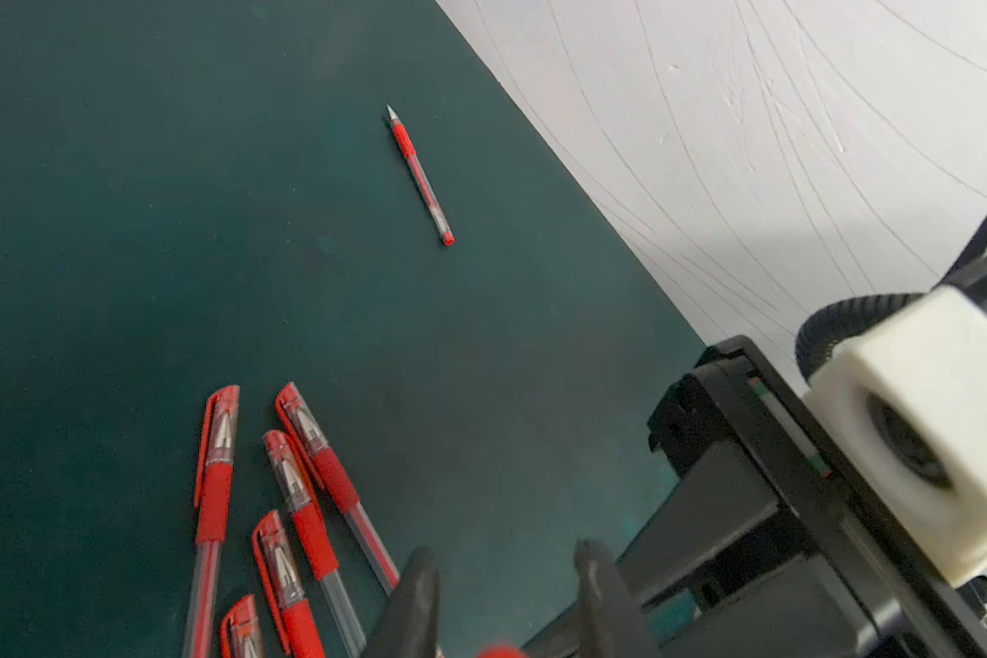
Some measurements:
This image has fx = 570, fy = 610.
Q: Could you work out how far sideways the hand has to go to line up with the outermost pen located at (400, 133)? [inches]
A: About 3.5 in to the left, I think.
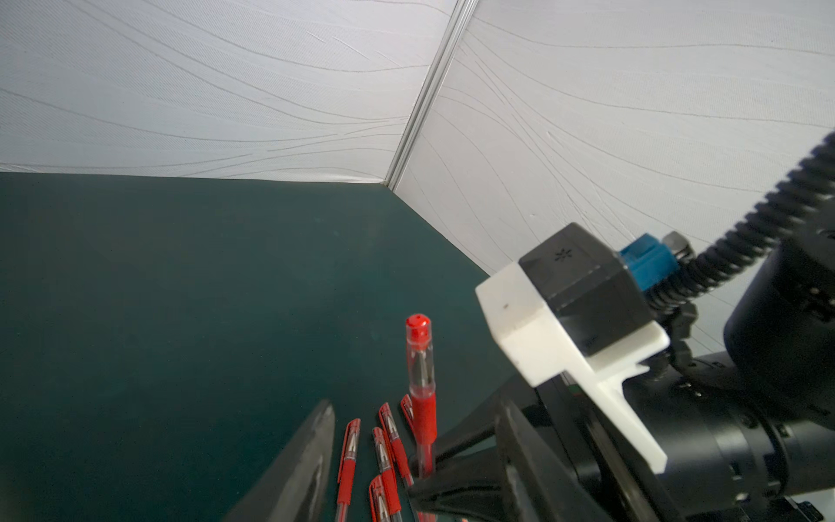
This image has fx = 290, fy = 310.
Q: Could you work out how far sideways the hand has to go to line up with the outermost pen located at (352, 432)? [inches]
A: About 2.2 in to the left, I think.
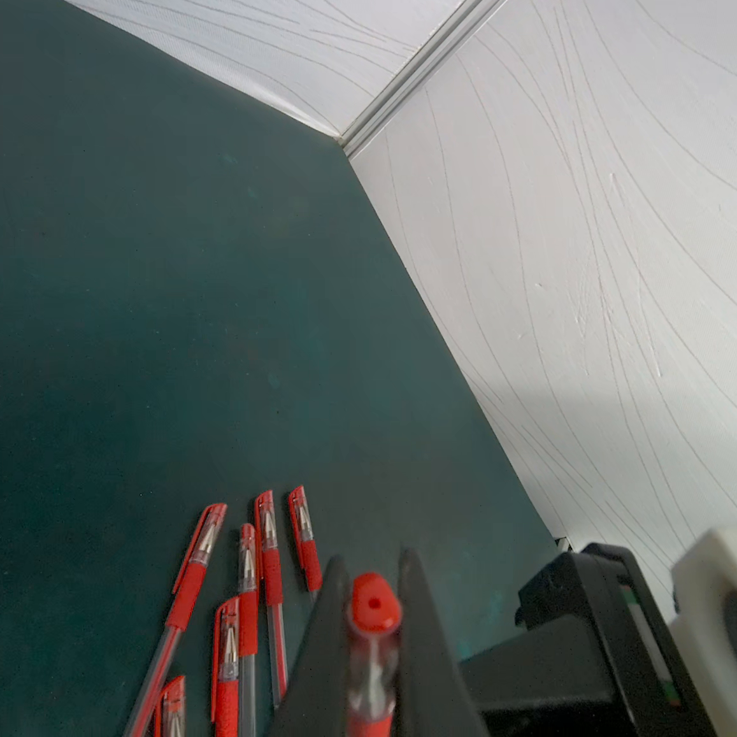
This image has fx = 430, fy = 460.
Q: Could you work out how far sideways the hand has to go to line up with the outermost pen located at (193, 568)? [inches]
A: About 3.6 in to the left, I think.
